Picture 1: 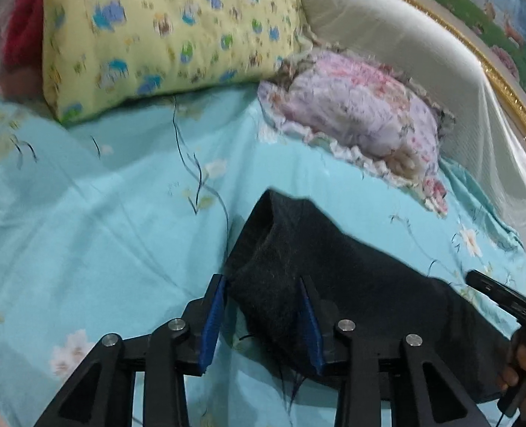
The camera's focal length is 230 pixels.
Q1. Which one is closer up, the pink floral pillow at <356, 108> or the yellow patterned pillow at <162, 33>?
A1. the yellow patterned pillow

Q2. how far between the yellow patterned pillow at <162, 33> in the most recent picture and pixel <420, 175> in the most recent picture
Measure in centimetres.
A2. 49.8 centimeters

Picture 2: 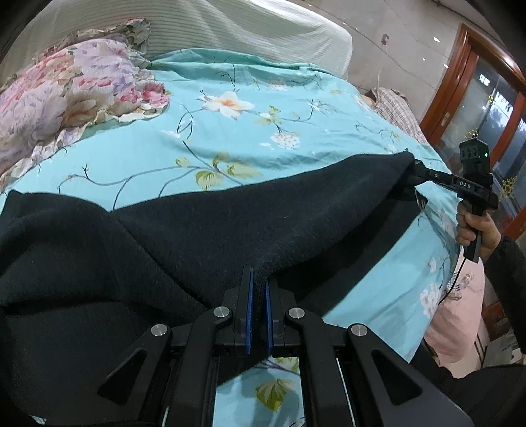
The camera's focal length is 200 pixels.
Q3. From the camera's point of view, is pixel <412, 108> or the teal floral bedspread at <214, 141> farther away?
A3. pixel <412, 108>

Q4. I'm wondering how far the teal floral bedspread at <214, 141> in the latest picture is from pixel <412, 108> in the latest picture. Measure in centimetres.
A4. 214.5 centimeters

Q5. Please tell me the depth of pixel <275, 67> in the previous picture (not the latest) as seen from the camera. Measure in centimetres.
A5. 36.5 centimeters

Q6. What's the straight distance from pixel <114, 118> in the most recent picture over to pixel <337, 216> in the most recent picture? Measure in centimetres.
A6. 35.8 centimeters

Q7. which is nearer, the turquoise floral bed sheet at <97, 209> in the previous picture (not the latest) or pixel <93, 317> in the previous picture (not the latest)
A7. pixel <93, 317> in the previous picture (not the latest)

